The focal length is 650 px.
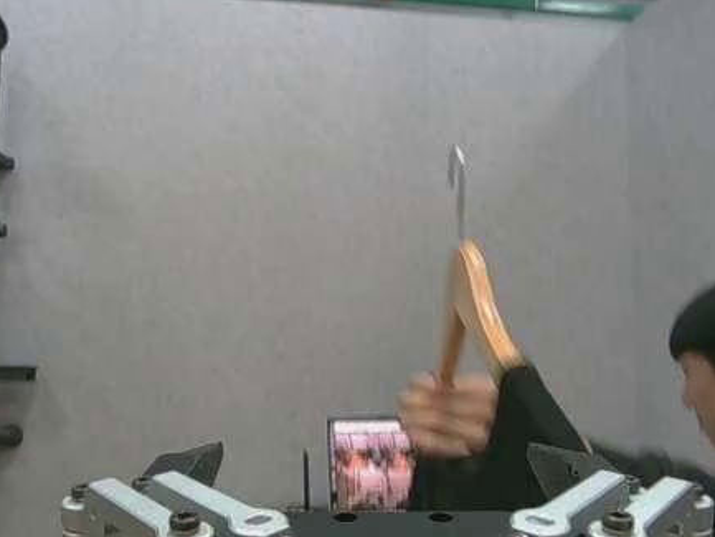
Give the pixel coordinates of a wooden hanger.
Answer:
(473, 304)

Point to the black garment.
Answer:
(534, 432)

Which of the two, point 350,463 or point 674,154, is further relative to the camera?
point 674,154

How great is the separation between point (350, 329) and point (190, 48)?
2.986ft

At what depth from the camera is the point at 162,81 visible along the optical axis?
181.6 cm

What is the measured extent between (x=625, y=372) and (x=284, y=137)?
47.39 inches

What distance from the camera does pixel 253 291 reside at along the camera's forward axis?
1768mm

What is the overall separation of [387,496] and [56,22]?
154.6 cm

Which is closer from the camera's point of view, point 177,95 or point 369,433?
point 369,433

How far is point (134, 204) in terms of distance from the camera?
1.754m

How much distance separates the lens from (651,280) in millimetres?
1862

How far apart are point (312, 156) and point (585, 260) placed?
0.859 metres

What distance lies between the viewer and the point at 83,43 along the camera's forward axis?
1.797m

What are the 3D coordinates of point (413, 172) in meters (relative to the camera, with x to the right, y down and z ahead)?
(0.162, -0.275, 1.889)

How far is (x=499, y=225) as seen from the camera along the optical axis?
190.6cm

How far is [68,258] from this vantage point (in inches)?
67.15

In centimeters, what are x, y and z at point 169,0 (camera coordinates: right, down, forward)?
(-52.2, -74.1, 181.9)

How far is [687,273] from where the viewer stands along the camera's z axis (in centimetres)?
170.8
